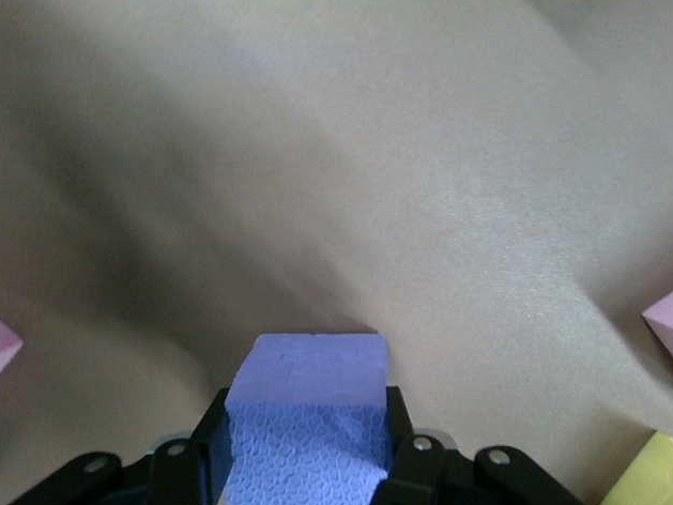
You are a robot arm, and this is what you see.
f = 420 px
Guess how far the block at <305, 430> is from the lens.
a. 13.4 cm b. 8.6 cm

a

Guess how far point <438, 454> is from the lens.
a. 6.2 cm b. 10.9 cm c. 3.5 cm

b

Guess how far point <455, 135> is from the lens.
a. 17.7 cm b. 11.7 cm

a

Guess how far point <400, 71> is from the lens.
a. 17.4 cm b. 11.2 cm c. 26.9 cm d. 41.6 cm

a

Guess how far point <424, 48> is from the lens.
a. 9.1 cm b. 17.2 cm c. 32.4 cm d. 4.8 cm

b

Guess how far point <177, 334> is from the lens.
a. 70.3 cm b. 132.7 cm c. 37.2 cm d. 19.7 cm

d

